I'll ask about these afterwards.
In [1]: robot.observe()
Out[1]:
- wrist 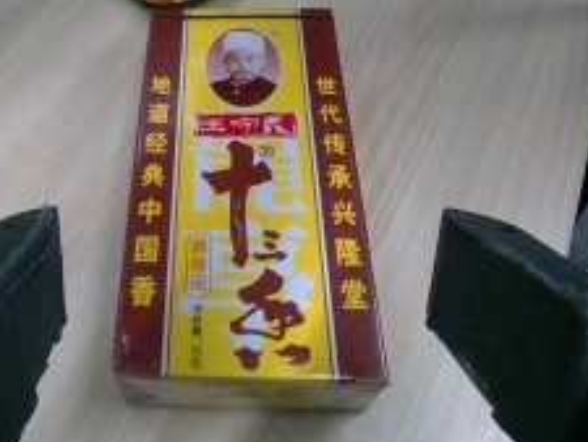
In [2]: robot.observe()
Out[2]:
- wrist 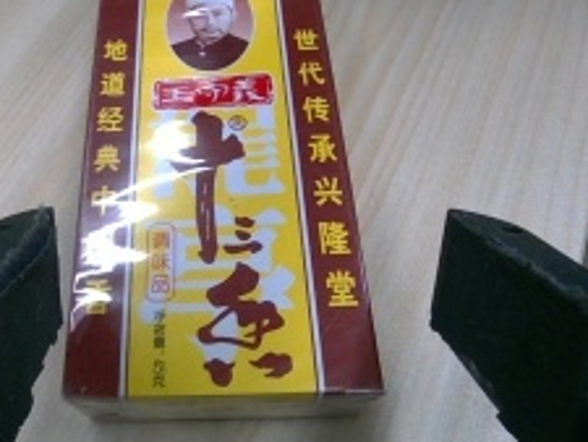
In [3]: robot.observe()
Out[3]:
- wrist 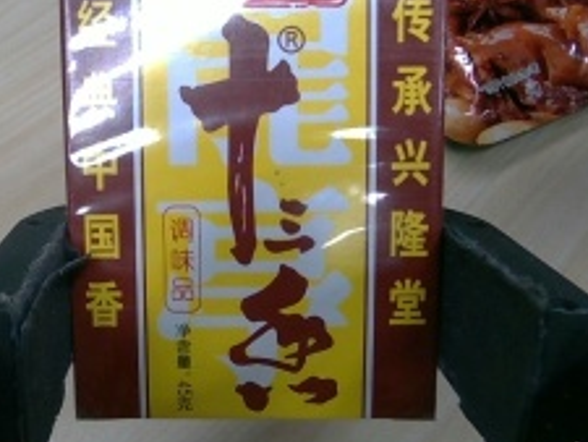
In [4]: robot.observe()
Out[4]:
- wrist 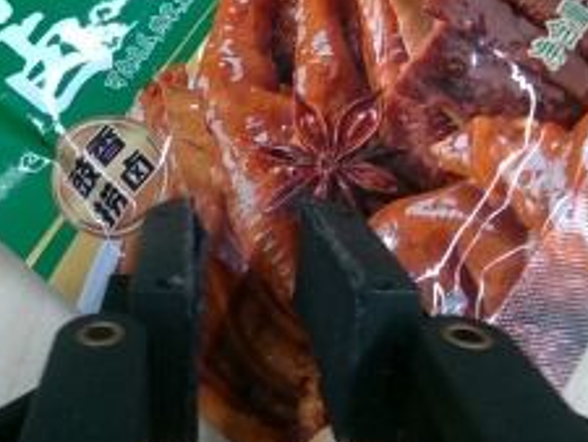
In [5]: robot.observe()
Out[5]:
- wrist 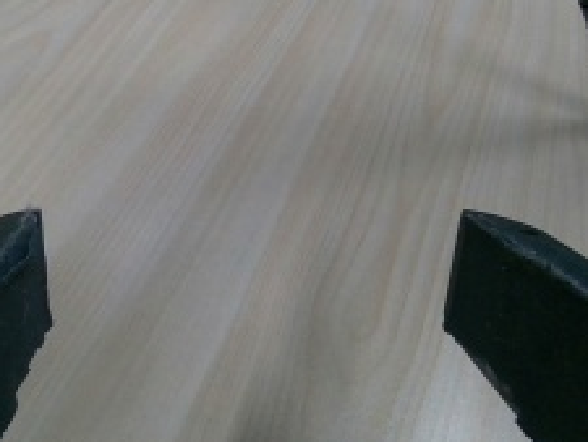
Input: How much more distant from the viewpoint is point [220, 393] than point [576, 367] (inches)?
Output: about 2.8 inches
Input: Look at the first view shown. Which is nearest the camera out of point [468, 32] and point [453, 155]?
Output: point [453, 155]
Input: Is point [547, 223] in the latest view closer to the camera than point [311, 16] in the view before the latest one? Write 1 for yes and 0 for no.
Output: 0
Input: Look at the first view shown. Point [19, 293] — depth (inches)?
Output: about 2.8 inches
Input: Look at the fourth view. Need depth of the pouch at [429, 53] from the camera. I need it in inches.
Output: about 5.0 inches
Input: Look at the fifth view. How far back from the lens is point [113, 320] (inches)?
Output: about 6.3 inches
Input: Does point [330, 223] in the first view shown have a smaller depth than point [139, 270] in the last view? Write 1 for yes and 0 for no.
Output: 1
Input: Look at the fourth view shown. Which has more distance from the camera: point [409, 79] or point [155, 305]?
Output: point [409, 79]
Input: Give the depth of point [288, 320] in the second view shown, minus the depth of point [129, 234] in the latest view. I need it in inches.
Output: -2.7 inches
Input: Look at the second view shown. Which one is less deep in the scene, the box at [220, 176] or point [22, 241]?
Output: point [22, 241]
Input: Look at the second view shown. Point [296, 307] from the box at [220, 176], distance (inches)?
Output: about 1.3 inches
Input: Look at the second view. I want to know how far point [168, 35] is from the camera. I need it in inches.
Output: about 5.5 inches
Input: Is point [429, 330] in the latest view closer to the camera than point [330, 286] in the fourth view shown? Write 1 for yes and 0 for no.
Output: 0
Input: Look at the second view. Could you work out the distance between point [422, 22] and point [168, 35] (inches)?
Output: about 3.2 inches
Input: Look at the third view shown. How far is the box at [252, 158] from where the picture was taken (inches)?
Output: about 3.5 inches
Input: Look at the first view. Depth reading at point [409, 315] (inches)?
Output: about 6.2 inches
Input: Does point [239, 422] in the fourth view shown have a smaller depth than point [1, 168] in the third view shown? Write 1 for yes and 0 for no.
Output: 1
